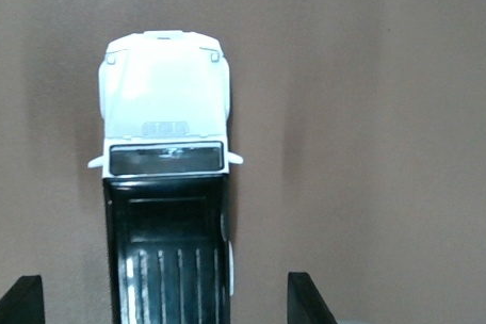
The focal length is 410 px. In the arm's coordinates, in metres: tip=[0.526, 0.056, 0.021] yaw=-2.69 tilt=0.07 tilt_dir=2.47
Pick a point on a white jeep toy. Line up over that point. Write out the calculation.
White jeep toy: pixel (169, 293)
Going straight down, the gripper lands at: (168, 283)
Error right in the image ≈ 0.001 m
Error up in the image ≈ 0.007 m (measured in the arm's xy plane; from this camera angle, the point appears below the landing spot)
Image right, in the arm's axes = (cos(yaw), sin(yaw)) = (cos(-2.69), sin(-2.69)) = (-0.900, -0.436)
Image up, in the arm's axes = (-sin(yaw), cos(yaw)) = (0.436, -0.900)
Move = error right * image right + error up * image up = 0.001 * (-0.900, -0.436) + 0.007 * (0.436, -0.900) = (0.002, -0.007) m
Goal = tip + move = (0.526, 0.056) + (0.002, -0.007) = (0.528, 0.049) m
Length of the move = sqrt(0.002^2 + (-0.007)^2) = 0.007 m
Lined up to begin with (within 0.02 m)? 0.007 < 0.02, so yes
